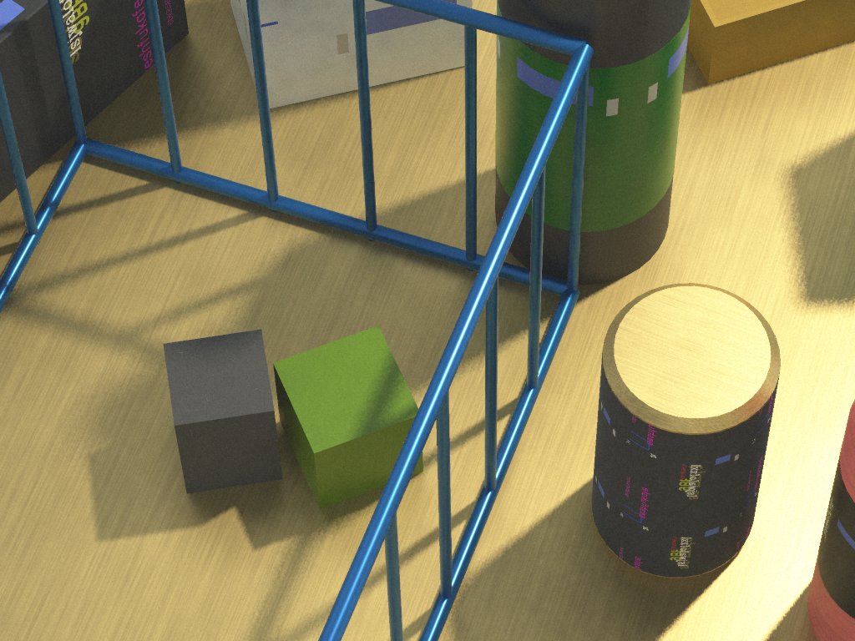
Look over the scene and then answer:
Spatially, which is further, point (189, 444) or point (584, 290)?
point (584, 290)

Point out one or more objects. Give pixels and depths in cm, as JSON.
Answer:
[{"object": "block", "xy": [223, 411], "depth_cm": 107.8}, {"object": "cube", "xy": [345, 414], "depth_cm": 108.7}]

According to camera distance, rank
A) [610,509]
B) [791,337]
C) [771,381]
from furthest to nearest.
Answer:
[791,337] → [610,509] → [771,381]

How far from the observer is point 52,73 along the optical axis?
3.859ft

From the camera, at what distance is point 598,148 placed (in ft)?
3.580

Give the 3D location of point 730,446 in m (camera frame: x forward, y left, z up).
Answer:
(1.009, -0.112, -0.046)

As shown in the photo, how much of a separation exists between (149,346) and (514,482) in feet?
0.550

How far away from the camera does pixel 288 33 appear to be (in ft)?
3.893

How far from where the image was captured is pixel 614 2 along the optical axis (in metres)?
1.016

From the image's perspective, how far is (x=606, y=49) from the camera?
1.038 metres

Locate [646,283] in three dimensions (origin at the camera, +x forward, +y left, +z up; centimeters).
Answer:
(117.3, -9.4, 1.6)

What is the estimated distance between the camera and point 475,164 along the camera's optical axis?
111.4 cm

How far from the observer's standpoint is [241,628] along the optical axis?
1.087 meters

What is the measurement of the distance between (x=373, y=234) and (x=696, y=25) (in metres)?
0.177

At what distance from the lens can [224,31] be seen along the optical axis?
1.252m

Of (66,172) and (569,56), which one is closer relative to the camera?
(569,56)

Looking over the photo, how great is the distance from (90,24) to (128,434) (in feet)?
0.595

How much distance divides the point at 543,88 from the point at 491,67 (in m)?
0.173
